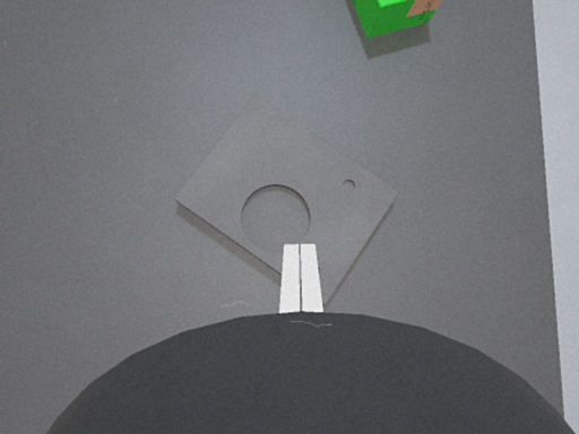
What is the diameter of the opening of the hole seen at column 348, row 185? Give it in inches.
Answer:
0.4
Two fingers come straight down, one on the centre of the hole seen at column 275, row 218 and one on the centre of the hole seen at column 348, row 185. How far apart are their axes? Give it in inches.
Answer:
2.2
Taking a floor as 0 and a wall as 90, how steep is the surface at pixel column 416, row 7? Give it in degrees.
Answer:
90
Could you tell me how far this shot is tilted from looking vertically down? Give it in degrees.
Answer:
10
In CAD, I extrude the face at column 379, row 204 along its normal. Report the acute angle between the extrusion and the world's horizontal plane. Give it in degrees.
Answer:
90
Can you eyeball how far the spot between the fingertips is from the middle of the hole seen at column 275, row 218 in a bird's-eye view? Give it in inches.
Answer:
1.4
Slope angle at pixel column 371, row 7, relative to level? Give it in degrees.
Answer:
90
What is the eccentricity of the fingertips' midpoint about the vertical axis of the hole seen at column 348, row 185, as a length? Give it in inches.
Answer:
2.9
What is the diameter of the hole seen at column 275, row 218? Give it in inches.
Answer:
1.9
